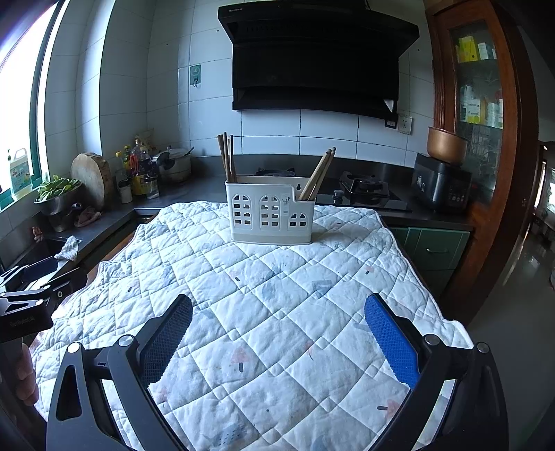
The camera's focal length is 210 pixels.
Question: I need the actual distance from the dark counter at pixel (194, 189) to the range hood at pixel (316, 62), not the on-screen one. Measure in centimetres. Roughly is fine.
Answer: 89 cm.

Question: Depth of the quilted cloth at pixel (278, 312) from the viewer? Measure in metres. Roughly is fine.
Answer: 0.32 m.

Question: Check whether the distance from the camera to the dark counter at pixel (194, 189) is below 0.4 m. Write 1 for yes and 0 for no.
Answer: 0

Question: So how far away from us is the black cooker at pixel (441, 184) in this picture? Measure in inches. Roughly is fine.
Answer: 27 in.

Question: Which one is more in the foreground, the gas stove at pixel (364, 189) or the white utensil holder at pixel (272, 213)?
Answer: The white utensil holder.

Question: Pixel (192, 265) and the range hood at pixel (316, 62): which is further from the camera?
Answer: The range hood at pixel (316, 62).

